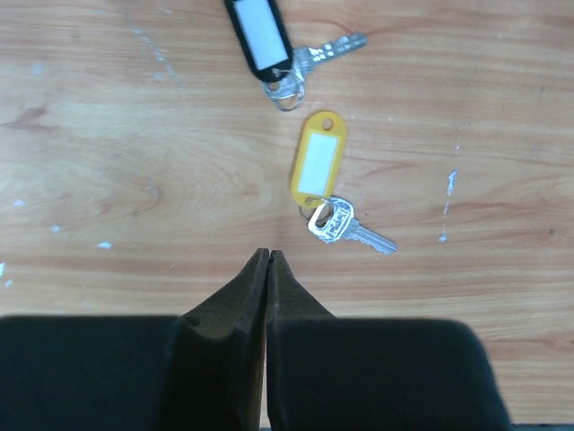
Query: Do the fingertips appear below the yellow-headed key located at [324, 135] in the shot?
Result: Yes.
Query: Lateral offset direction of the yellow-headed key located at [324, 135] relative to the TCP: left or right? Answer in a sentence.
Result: In this image, the yellow-headed key located at [324, 135] sits on the gripper's right.
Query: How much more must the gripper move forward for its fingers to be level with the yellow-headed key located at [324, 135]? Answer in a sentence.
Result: The axial distance from the jaws to the yellow-headed key located at [324, 135] is 0.06 meters.
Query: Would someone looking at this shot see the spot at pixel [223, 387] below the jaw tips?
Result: Yes.
